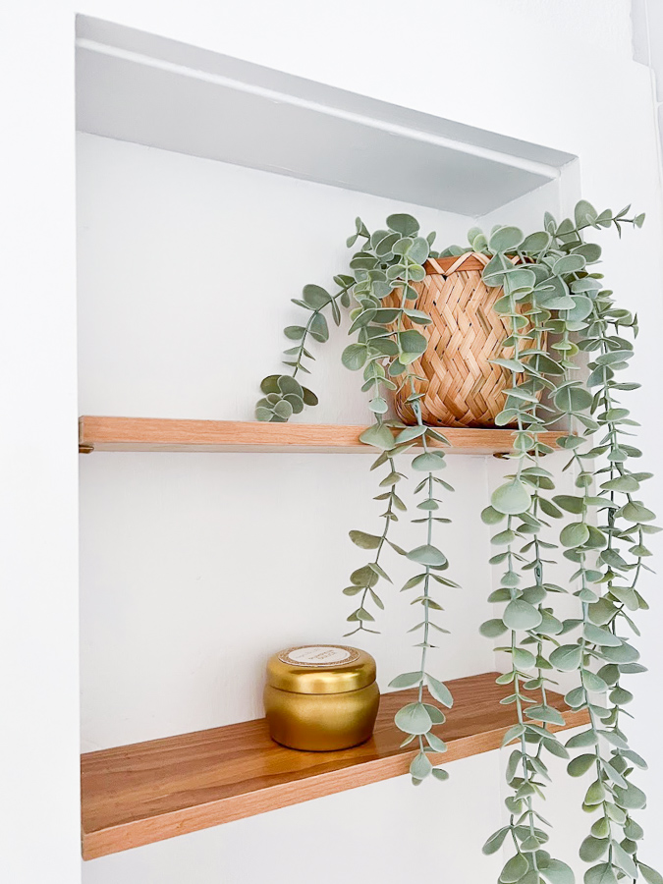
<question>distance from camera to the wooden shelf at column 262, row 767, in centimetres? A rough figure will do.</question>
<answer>The wooden shelf at column 262, row 767 sits about 75 cm away.</answer>
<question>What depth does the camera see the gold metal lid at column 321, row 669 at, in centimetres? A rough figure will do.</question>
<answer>The gold metal lid at column 321, row 669 sits about 79 cm away.</answer>
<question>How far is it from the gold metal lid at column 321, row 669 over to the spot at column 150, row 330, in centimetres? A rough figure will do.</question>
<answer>29 cm</answer>
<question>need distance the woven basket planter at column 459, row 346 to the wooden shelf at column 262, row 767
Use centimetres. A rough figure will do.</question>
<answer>Roughly 34 cm.</answer>
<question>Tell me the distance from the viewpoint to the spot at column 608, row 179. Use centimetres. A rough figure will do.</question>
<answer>Depth: 93 cm.</answer>
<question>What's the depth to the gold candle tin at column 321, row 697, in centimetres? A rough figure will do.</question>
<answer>About 78 cm.</answer>
